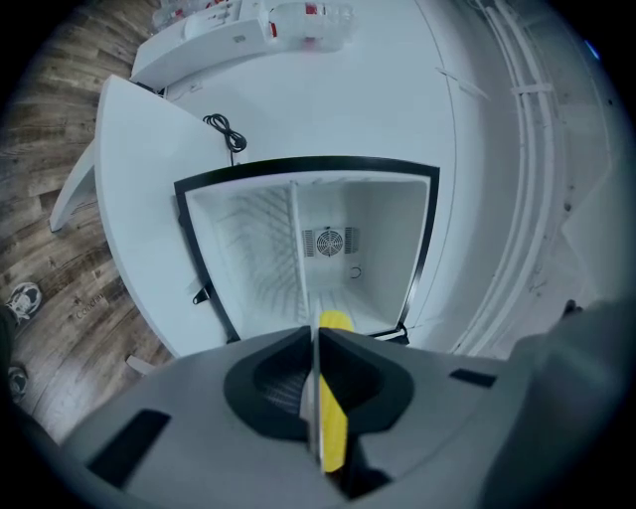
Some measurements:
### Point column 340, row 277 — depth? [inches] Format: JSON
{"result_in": 20.0}

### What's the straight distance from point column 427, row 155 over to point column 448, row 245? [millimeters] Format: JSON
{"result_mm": 759}

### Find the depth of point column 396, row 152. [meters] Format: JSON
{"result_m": 0.667}

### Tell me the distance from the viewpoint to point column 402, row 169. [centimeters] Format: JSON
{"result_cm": 19.8}

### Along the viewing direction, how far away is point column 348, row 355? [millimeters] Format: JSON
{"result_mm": 72}

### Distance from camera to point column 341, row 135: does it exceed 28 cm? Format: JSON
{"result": true}

